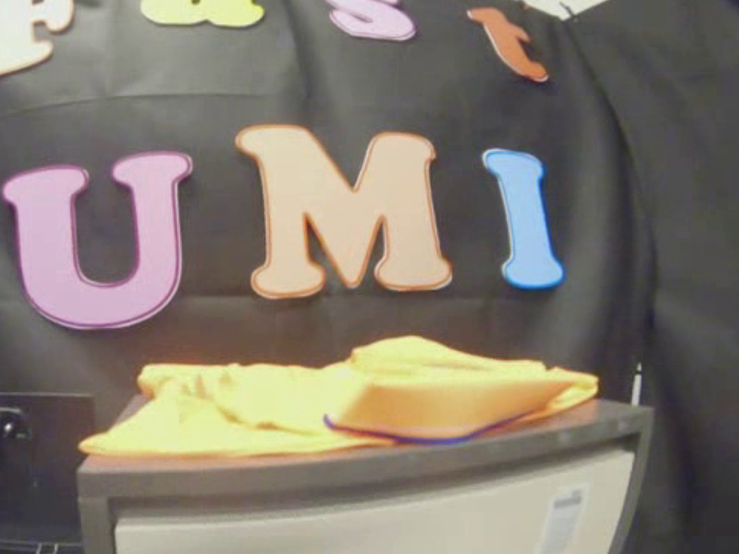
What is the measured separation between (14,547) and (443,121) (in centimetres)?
98.5

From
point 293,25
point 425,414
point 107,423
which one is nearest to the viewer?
point 425,414

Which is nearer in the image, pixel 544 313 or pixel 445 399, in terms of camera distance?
pixel 445 399

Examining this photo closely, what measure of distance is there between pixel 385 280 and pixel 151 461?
0.617 meters

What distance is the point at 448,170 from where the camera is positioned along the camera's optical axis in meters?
0.860

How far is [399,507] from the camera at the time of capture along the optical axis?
0.210 meters

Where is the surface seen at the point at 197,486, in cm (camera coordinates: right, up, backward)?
(-6.5, -9.6, -17.6)

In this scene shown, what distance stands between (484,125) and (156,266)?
67.2 centimetres

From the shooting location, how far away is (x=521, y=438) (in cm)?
23.1

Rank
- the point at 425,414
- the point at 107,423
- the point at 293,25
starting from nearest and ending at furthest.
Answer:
the point at 425,414 < the point at 107,423 < the point at 293,25

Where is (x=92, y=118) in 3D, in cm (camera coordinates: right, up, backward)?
(-39.8, 31.0, -67.1)

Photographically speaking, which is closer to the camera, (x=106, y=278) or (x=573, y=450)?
(x=573, y=450)

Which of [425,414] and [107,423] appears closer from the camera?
[425,414]

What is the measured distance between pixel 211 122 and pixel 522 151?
0.585 metres

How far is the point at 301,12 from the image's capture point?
0.828 m

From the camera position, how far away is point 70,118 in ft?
2.166

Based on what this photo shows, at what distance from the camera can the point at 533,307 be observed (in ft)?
2.916

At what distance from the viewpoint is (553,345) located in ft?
2.944

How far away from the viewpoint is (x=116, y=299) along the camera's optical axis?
0.663 meters

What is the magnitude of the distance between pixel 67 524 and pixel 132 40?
853 mm

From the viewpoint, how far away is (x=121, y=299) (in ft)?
2.182

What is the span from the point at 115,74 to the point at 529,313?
830mm

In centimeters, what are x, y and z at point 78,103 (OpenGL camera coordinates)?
(-42.0, 34.6, -66.5)
